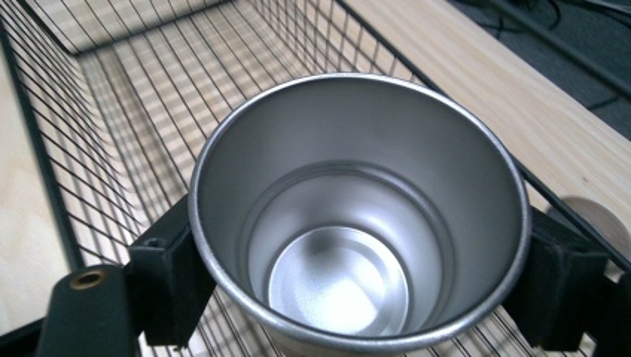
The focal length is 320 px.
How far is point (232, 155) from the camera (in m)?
0.089
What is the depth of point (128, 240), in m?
0.180
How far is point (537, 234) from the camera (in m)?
0.069
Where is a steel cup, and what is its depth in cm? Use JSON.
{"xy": [357, 216], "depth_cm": 13.1}
